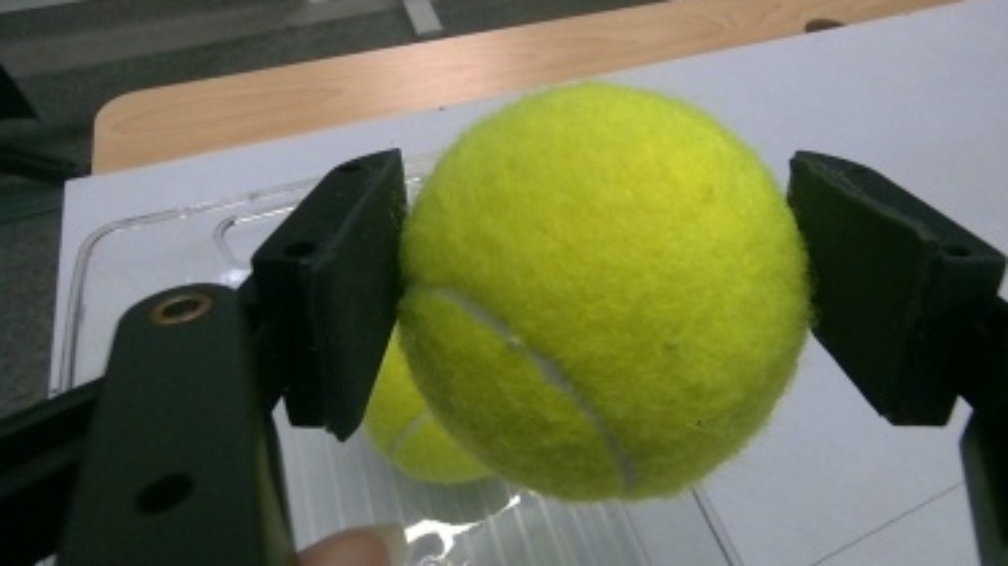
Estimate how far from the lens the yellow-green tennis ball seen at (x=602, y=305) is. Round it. 8 cm.
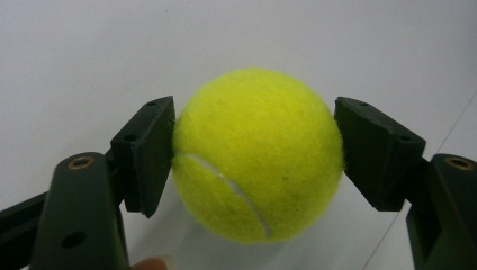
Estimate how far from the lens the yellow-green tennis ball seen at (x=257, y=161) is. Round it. 8 cm.
